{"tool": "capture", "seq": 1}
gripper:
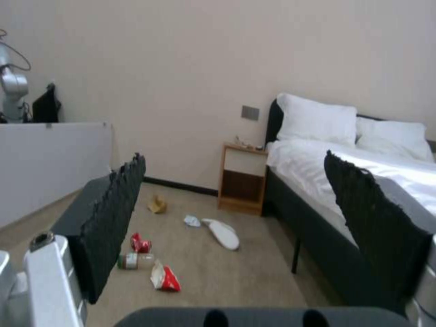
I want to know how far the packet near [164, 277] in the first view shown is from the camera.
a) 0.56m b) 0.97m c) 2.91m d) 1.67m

b

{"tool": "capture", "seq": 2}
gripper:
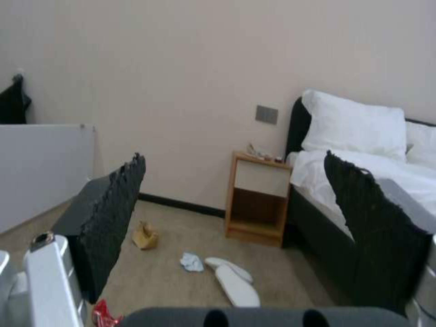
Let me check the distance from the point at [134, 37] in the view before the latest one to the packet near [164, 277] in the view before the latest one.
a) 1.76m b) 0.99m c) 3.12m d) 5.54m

a

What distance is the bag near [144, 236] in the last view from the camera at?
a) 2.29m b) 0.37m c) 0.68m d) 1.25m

d

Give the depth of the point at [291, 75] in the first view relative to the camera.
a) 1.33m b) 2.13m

b

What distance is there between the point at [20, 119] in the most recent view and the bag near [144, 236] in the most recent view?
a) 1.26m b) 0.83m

a

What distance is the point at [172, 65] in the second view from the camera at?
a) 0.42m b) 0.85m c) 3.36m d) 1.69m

d

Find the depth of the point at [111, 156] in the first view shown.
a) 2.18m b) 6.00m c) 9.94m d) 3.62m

a

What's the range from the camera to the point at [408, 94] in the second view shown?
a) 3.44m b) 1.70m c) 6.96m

b

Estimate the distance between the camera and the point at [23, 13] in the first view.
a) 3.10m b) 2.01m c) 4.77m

b

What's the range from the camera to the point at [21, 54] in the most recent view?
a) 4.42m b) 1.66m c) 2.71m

b

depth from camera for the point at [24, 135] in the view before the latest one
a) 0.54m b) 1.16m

b

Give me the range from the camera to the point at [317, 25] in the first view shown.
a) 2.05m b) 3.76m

a

